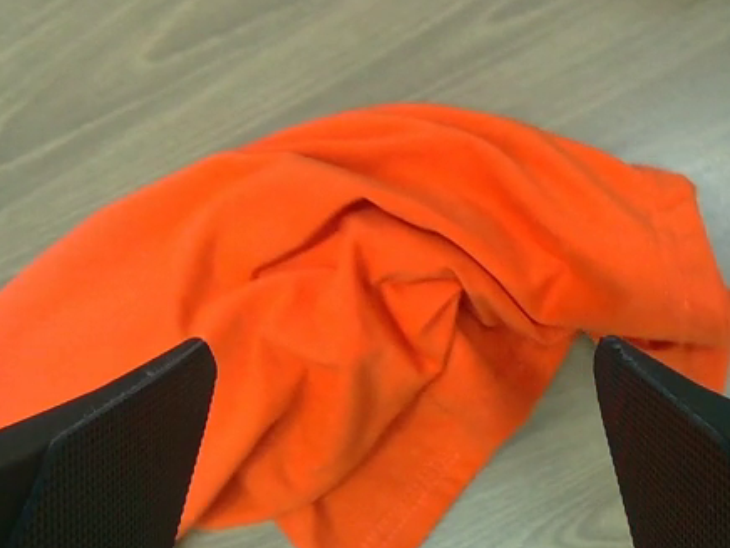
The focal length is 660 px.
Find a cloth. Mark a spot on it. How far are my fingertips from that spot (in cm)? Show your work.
Where the fingertips would meet: pixel (399, 355), depth ≈ 14.9 cm
Cloth: pixel (390, 272), depth ≈ 24.2 cm
Forward = object depth - fingertip depth = 24.2 - 14.9 = 9.3 cm
Right of the fingertips ≈ -0.7 cm
Down from the fingertips ≈ -1.8 cm
Distance = √(forward² + right² + down²) = √(9.3² + (-0.7)² + (-1.8)²) = 9.5 cm
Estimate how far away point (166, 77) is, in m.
0.322
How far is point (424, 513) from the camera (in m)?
0.276
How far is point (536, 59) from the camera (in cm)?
27.6
